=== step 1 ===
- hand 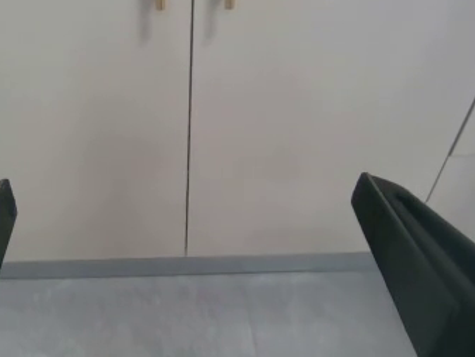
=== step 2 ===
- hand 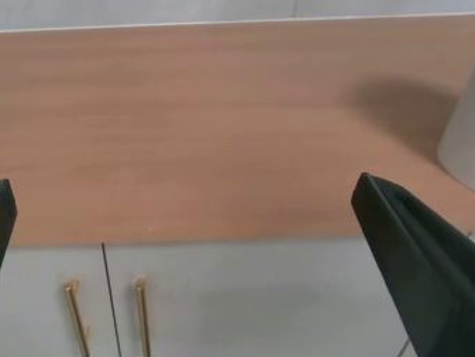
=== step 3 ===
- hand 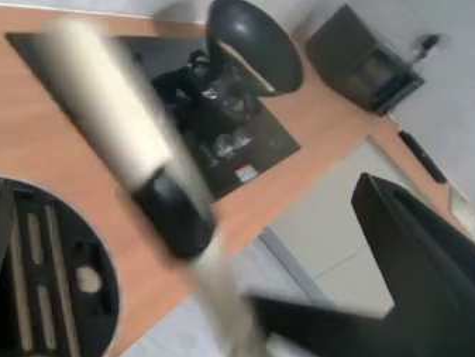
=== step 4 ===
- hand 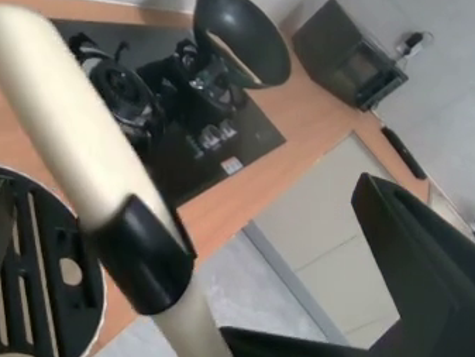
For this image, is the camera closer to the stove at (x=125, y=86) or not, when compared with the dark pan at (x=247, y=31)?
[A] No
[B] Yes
B
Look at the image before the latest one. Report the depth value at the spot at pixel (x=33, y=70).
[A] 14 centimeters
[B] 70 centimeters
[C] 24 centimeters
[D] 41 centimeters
B
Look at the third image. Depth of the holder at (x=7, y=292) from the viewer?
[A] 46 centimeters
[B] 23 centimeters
B
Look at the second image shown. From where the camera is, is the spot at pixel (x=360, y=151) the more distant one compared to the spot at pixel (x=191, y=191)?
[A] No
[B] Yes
B
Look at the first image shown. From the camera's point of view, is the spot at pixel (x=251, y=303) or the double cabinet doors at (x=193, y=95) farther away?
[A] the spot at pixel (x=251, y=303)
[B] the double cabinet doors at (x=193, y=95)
A
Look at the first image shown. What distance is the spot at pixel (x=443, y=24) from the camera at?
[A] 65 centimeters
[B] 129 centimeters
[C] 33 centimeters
A
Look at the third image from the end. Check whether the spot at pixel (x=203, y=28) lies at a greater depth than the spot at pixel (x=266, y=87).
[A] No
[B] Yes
B
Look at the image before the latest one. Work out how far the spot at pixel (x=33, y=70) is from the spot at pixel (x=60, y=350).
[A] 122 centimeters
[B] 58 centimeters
B
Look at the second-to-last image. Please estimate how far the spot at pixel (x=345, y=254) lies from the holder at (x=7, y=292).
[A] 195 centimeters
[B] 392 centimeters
A
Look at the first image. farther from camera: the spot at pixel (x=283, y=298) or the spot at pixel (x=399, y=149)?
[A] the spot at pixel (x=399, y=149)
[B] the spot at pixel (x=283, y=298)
B
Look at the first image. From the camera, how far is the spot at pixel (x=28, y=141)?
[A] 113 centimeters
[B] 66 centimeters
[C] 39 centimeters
B
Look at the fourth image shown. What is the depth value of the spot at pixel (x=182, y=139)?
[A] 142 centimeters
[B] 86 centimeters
B
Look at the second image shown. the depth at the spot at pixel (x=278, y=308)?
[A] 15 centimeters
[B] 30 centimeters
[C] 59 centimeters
C
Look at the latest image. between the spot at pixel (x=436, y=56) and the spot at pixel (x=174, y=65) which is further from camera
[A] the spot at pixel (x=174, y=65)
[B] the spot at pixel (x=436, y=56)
B
